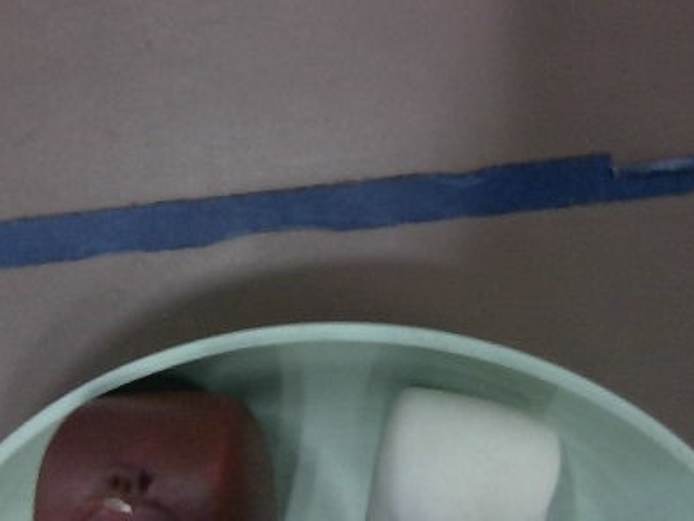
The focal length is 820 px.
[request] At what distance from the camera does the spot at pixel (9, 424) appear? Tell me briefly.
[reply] Somewhere near 0.187 meters.
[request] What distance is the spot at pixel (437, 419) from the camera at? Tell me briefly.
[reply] Estimated at 0.156 meters.
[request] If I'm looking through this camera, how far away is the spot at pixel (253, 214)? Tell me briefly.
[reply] The camera is 0.169 meters from the spot at pixel (253, 214).
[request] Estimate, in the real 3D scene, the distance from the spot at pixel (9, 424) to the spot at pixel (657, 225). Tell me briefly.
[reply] About 0.148 meters.
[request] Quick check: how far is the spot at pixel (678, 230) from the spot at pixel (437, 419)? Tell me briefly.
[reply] 0.063 meters
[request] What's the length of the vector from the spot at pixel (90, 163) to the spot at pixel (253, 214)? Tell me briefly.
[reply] About 0.034 meters apart.
